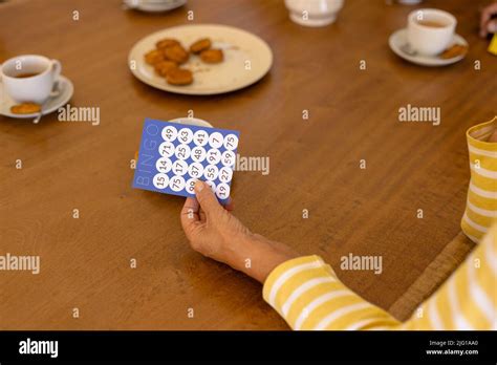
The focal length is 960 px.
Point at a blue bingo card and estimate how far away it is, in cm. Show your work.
Location: (185, 158)
Edge pixels: (138, 157), (235, 159)
Size in the image = sqrt((235 - 138)^2 + (159 - 157)^2) = 97 px
True size: about 14.9 cm
Distance = focal length * true size / size in the image = 960 * 14.9 / 97 = 147.5 cm
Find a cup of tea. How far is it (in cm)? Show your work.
Location: (430, 30)
Edge pixels: (407, 39), (456, 21)
Size in the image = sqrt((456 - 407)^2 + (39 - 21)^2) = 52 px
True size: about 10.4 cm
Distance = focal length * true size / size in the image = 960 * 10.4 / 52 = 192.0 cm
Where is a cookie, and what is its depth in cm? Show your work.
Location: (25, 108)
Edge pixels: (11, 109), (40, 107)
Size in the image = sqrt((40 - 11)^2 + (109 - 107)^2) = 29 px
True size: about 5.2 cm
Distance = focal length * true size / size in the image = 960 * 5.2 / 29 = 172.1 cm
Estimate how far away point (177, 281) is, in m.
1.395
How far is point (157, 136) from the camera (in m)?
1.481
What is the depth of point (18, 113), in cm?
167.9
